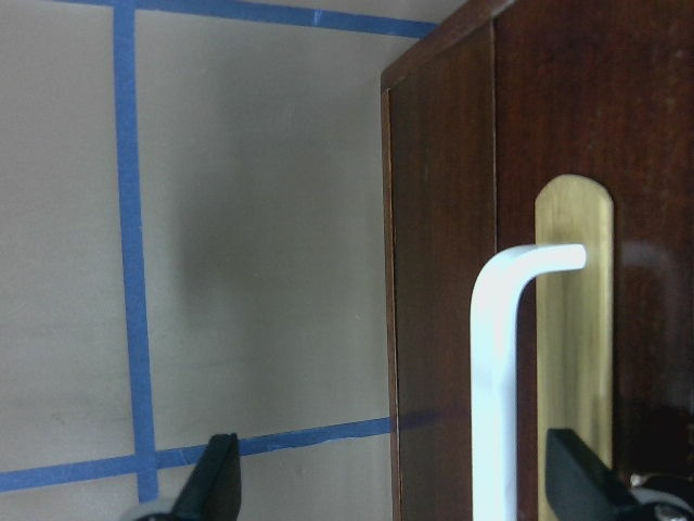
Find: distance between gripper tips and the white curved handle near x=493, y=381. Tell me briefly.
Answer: From the fingertips, the distance to the white curved handle near x=493, y=381 comes to 0.041 metres.
